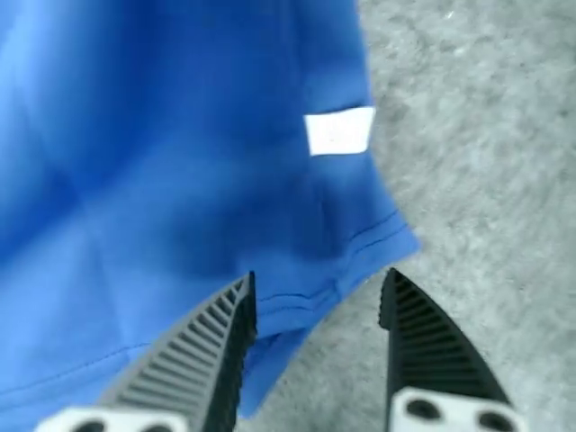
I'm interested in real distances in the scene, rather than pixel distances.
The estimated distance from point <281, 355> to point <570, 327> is 0.117 m.
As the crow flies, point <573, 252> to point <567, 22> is 0.091 m.
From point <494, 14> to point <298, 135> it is 0.091 m.
